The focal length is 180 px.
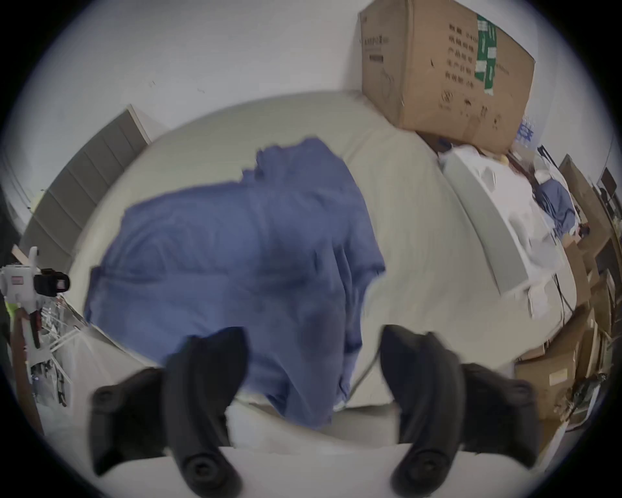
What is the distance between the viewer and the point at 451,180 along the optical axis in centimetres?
29.1

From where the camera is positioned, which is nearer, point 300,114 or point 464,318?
point 464,318

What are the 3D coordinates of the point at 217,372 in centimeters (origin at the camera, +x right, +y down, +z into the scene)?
(-4.5, 5.9, 6.9)

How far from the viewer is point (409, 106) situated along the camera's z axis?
0.38 meters

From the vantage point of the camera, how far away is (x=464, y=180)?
0.824 feet

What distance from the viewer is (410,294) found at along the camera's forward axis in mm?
201

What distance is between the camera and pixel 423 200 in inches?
10.89

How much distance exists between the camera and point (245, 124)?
1.780 ft

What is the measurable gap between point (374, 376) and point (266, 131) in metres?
0.61

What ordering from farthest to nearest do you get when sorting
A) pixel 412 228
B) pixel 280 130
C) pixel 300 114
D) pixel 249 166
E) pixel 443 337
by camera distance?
pixel 300 114
pixel 280 130
pixel 249 166
pixel 412 228
pixel 443 337

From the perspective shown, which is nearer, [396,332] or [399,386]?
[399,386]

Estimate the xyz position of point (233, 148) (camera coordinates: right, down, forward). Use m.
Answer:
(-0.217, -0.284, 0.440)

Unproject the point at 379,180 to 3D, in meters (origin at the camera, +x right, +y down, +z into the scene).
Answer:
(0.126, -0.125, 0.308)

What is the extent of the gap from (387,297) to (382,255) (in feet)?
0.18

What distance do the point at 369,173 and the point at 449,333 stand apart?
294mm

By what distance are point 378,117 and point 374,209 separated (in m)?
0.46

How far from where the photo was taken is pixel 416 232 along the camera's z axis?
24.6 centimetres

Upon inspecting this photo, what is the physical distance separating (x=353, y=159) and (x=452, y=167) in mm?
214

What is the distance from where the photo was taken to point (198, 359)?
0.06 m

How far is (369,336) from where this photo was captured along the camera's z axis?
183 mm

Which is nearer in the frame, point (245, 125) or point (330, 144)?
point (330, 144)

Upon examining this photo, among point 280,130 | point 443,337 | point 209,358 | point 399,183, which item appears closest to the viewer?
point 209,358

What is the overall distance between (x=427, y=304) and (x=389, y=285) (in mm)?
57
